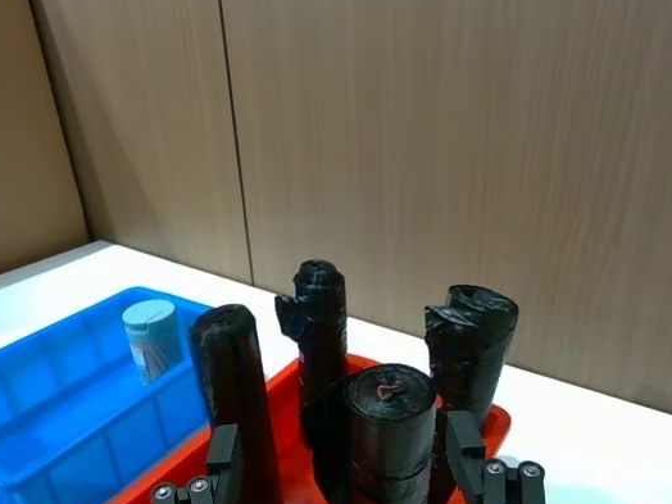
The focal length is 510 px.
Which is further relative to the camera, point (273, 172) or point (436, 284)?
point (273, 172)

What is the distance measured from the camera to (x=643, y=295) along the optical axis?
1.439 feet

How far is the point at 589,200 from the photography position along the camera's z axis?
0.439 metres

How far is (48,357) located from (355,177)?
0.368 m

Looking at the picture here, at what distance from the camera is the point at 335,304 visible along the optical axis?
0.372m

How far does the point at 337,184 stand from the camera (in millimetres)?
587

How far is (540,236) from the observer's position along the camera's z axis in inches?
18.62

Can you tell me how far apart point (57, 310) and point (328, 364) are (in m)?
0.482

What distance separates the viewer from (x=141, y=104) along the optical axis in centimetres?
73.7

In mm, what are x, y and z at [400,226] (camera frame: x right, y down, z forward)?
(71, -28, 558)

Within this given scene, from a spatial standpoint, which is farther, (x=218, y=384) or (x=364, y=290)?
(x=364, y=290)

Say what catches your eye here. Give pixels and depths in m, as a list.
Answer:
- cotton swabs (151, 339): 0.476 m
- black rolls (387, 461): 0.228 m

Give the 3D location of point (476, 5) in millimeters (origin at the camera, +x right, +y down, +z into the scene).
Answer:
(120, -211, 440)

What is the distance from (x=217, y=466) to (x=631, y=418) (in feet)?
1.459

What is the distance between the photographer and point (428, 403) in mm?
231

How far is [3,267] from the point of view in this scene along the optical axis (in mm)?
826

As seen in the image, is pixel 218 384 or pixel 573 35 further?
pixel 573 35

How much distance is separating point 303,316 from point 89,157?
666mm
